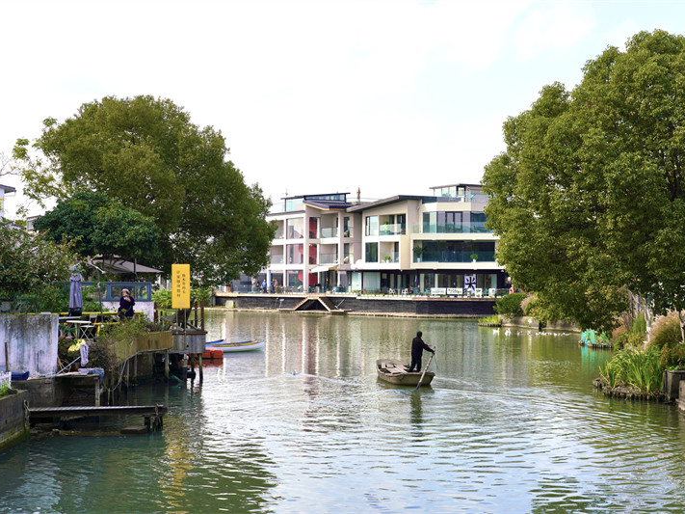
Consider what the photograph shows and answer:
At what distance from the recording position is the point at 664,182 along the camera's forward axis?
24.1 m

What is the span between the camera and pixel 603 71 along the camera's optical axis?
87.4 feet

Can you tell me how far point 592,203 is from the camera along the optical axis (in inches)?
1022

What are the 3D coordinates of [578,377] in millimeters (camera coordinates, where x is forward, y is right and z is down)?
(34962, 9631, 4914)

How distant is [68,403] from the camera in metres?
24.8

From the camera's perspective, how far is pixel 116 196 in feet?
148

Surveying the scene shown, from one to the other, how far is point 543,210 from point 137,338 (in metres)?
14.6

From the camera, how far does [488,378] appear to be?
35.0 metres

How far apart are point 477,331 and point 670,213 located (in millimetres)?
41011

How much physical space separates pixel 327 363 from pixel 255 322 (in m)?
35.8

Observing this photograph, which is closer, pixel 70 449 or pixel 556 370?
pixel 70 449

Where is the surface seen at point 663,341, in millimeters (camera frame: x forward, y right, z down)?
(30297, 11359, 3002)

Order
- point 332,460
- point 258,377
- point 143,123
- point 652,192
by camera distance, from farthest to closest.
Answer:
point 143,123
point 258,377
point 652,192
point 332,460

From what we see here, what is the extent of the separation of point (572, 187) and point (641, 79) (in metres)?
3.65

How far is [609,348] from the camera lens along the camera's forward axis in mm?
47111

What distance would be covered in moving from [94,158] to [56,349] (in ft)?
77.1

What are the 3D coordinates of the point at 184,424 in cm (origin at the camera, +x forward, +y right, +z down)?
(2449, -449, 476)

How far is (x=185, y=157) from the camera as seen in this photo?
47564 mm

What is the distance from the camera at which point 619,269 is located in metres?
24.9

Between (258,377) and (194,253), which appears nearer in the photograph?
(258,377)

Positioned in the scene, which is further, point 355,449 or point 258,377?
point 258,377

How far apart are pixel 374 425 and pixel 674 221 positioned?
10.0 m

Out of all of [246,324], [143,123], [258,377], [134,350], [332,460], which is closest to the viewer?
[332,460]
